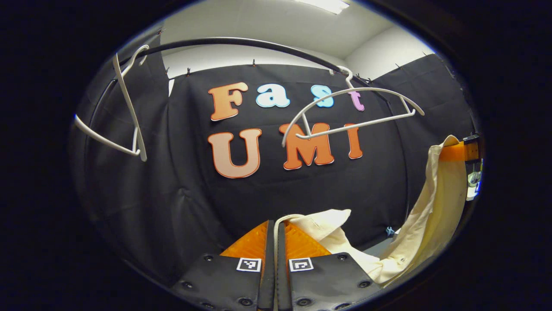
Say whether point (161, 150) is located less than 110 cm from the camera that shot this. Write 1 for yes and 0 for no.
1
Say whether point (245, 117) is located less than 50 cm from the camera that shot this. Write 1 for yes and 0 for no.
0
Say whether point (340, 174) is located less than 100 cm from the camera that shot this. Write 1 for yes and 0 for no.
1
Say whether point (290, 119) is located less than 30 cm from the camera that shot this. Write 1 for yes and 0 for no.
0
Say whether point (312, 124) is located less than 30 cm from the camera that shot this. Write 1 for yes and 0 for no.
0
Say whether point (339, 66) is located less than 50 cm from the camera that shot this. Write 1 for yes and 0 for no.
1
